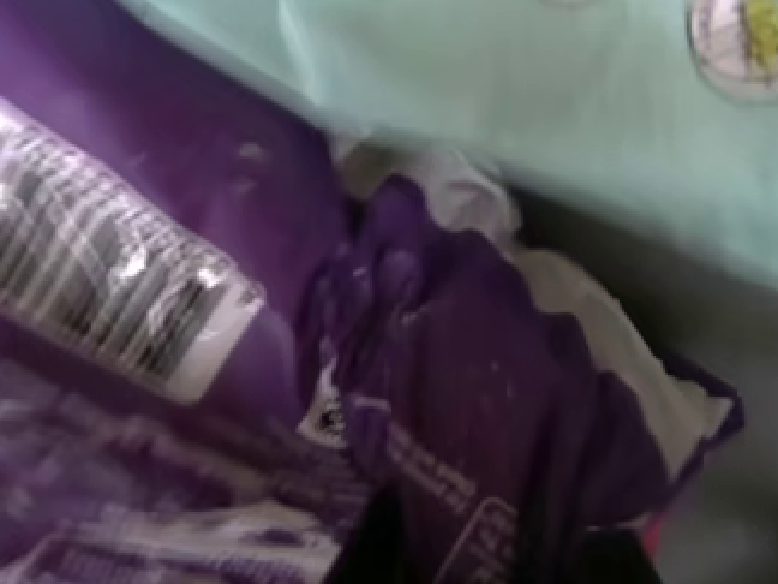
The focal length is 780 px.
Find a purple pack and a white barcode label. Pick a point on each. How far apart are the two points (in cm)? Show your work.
Purple pack: pixel (92, 356), depth: about 13.6 cm
White barcode label: pixel (32, 229), depth: about 13.3 cm
Gap across the image: about 2.4 cm
Depth gap = 13.6 - 13.3 = 0.3 cm
Distance = sqrt(gap across the image^2 + depth gap^2) = sqrt(2.4^2 + 0.3^2) = 2.4 cm
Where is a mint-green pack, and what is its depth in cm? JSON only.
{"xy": [651, 8], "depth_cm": 13.3}
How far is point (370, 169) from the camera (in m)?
0.135
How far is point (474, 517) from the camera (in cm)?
8.0
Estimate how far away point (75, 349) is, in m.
0.136
